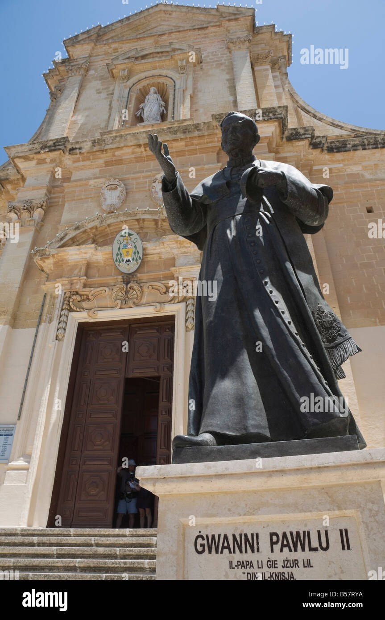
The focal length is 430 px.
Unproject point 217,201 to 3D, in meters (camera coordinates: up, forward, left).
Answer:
(0.74, 2.94, -0.17)

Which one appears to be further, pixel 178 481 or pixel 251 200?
pixel 251 200

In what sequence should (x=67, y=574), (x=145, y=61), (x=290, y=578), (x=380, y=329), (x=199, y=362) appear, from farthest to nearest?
1. (x=145, y=61)
2. (x=380, y=329)
3. (x=67, y=574)
4. (x=199, y=362)
5. (x=290, y=578)

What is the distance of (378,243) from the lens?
28.9 feet

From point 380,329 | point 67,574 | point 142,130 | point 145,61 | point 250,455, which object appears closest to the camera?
point 250,455

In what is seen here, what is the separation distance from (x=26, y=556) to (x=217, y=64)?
1272 cm

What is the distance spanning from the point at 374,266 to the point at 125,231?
198 inches

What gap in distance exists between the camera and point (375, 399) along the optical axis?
276 inches

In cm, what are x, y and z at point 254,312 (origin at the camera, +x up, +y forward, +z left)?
(-1, 233, -33)

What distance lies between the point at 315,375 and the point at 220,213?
1.32 m

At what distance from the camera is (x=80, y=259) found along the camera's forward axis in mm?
8727

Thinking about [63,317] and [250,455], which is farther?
[63,317]

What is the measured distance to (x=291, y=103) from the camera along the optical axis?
12.3 meters

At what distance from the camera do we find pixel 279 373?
2.12 meters

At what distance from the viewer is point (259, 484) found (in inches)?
67.0

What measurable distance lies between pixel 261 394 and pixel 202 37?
14175mm

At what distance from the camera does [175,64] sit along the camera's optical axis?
511 inches

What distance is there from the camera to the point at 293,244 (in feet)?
8.59

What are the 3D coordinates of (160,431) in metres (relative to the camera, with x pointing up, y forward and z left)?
(-2.00, 7.14, 0.52)

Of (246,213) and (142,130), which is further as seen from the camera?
(142,130)

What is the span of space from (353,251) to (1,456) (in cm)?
753

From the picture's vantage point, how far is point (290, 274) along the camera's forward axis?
2.44m

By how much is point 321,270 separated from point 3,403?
637 centimetres
